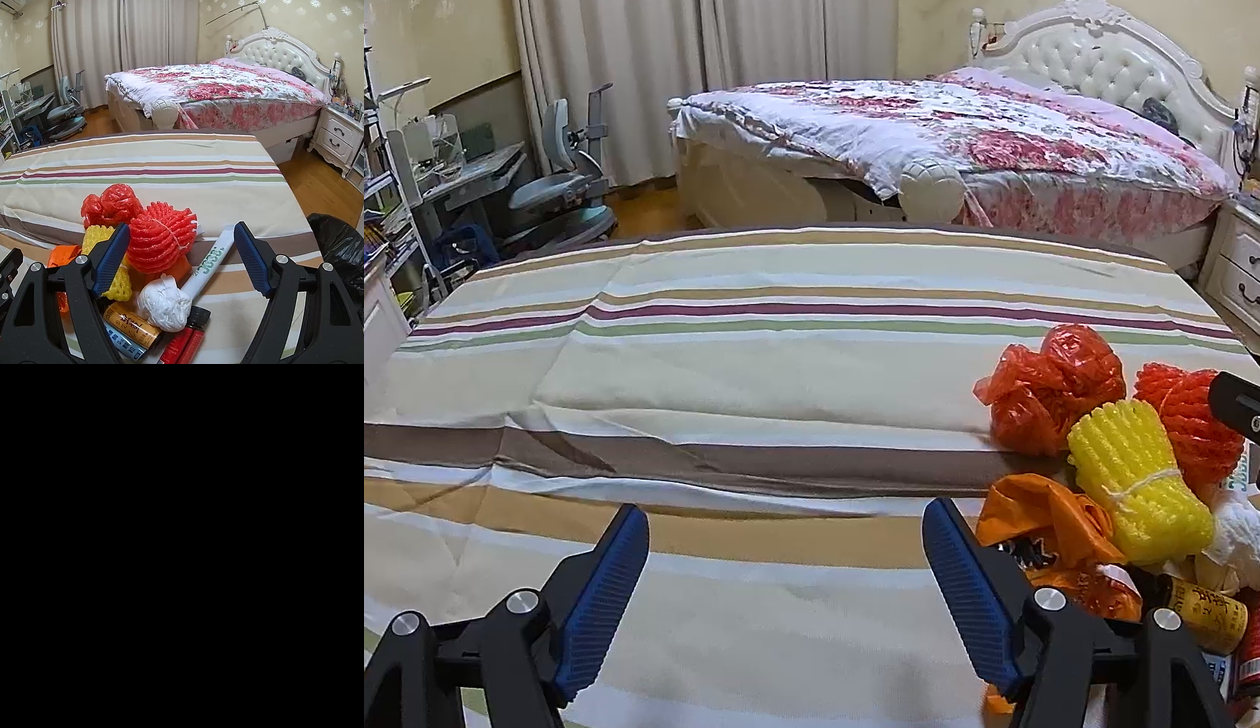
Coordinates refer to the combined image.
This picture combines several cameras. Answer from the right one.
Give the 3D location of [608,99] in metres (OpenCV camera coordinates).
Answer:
(-1.161, -1.589, 2.127)

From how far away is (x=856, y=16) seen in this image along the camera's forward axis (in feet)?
7.902

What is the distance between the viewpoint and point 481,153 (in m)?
1.911

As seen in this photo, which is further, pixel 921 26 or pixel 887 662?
pixel 921 26

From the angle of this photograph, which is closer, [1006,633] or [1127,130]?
[1006,633]

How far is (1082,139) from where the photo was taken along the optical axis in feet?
2.982

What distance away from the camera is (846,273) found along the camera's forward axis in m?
0.327

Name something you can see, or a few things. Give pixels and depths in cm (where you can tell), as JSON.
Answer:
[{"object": "yellow foam net", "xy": [1138, 482]}, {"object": "striped bed sheet", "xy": [706, 378], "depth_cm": 24.0}]

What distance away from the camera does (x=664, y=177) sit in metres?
2.606

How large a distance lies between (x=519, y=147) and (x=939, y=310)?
2.533m

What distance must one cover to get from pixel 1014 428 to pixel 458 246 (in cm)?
208.4

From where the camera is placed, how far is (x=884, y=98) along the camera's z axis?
1163 mm

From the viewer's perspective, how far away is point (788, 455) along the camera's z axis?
0.648 ft

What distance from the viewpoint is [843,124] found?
72.7cm

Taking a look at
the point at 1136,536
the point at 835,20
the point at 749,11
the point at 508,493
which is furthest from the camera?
the point at 835,20

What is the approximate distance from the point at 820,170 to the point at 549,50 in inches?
90.66

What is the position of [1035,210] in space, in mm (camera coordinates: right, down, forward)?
(405, -282, 709)

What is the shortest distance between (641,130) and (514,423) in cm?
272.0
